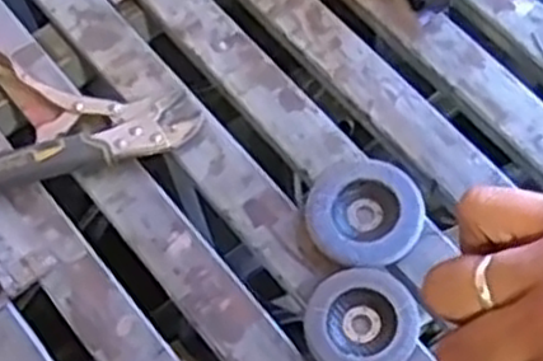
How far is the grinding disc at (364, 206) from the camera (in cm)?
73.7
